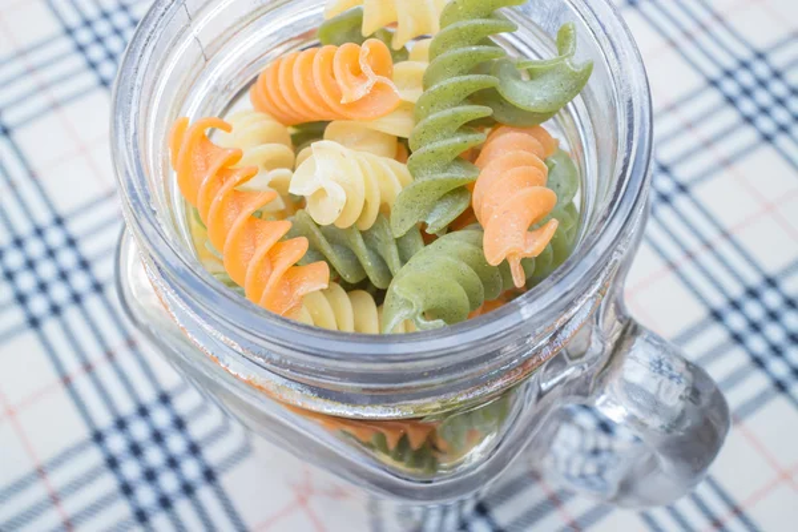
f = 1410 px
How far back is the jar handle at pixel (640, 424) relative to the green spiral pasta at pixel (466, 275), as seen by the camera? Answer in a sentence.

The jar handle at pixel (640, 424) sits deeper in the scene than the green spiral pasta at pixel (466, 275), by 4.0 cm.

How far back is point (587, 390) relative to the pasta at pixel (240, 222), as seen by the camera? Answer in a sentence.

Point (587, 390) sits deeper in the scene than the pasta at pixel (240, 222), by 4.5 cm.

How far back is point (789, 363) relative to point (462, 64), as seen by the camera? Answer in a sentence.

Point (789, 363) sits deeper in the scene than point (462, 64), by 8.6 cm.

How far back is point (97, 136) relative to the yellow spiral pasta at pixel (347, 185), as seen by the camera? Answer in a sentence.

Point (97, 136) sits deeper in the scene than the yellow spiral pasta at pixel (347, 185), by 11.3 cm.

Distance of the pasta at pixel (240, 222) relative to the yellow spiral pasta at pixel (347, 185)? Answer in a sentence.

The vector from the yellow spiral pasta at pixel (347, 185) to the pasta at pixel (240, 222) has a length of 1.7 cm.

Measure how far the green spiral pasta at pixel (466, 275) and the jar handle at pixel (640, 424) are from each other. Answer in a sentence.

The estimated distance from the jar handle at pixel (640, 424) to the green spiral pasta at pixel (466, 275) is 5.7 cm.

